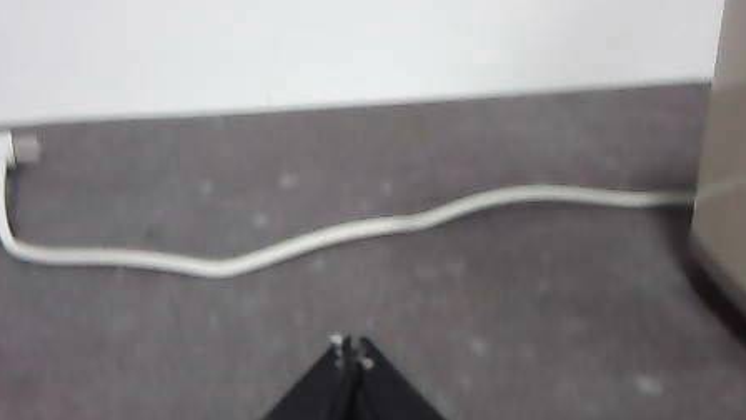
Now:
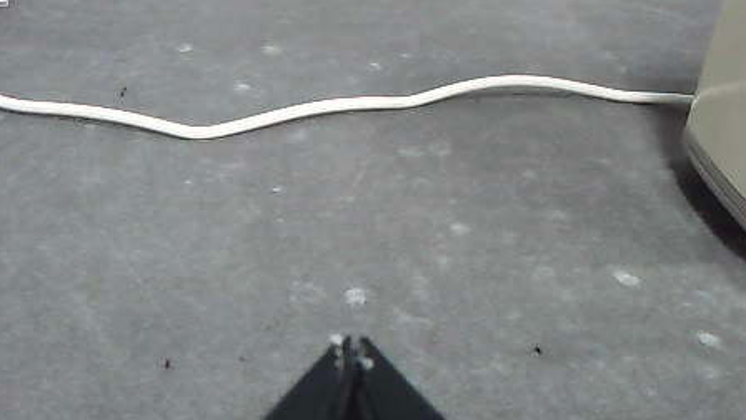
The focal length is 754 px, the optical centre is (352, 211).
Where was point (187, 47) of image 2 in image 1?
[208, 186]
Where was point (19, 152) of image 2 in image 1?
[52, 302]
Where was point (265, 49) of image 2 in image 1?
[281, 181]
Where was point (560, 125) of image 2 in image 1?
[569, 235]
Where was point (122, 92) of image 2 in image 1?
[148, 234]
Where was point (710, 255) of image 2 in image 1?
[729, 357]
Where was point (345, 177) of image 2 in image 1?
[364, 302]
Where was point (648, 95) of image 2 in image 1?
[653, 198]
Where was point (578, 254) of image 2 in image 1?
[598, 364]
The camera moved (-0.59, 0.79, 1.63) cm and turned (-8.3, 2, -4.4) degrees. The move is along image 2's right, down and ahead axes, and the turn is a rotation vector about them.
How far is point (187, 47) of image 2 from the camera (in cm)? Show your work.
Same point in image 1: (208, 186)
Lens distortion: small
Without the rotation = (208, 186) rotated by (8.3, -2, 4.4) degrees = (185, 62)
Shift in y = 62 - 47 = 15 px
Pixels from centre = 62 - 211 = -149 px
Depth = (focal length × move down - pixels from centre × move ahead) / shift = (754 × 0.79 - (-149) × 1.63) / 15 = (595.66 - (-242.87)) / 15 = 838.53 / 15 = 55.9 cm
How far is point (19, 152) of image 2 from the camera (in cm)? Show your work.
Same point in image 1: (52, 302)
Lens distortion: small
Without the rotation = (52, 302) rotated by (8.3, -2, 4.4) degrees = (21, 168)
Shift in y = 168 - 152 = 16 px
Pixels from centre = 168 - 211 = -43 px
Depth = (focal length × move down - pixels from centre × move ahead) / shift = (754 × 0.79 - (-43) × 1.63) / 16 = (595.66 - (-70.09)) / 16 = 665.75 / 16 = 41.6 cm
